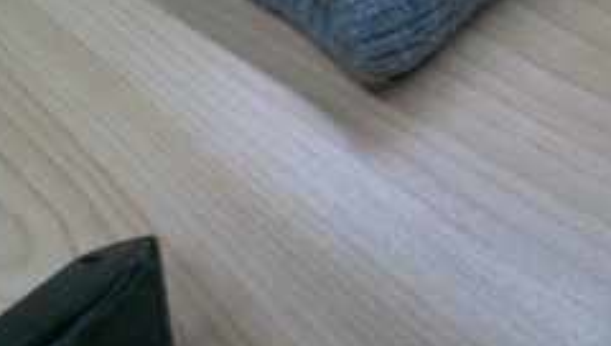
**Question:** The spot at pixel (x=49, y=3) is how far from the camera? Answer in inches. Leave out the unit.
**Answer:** 5.9

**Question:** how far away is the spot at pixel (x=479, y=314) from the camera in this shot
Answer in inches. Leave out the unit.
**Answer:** 3.7

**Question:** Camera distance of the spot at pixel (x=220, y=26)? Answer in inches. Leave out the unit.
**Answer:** 5.4

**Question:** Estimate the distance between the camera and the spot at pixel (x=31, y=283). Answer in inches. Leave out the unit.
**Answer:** 4.3

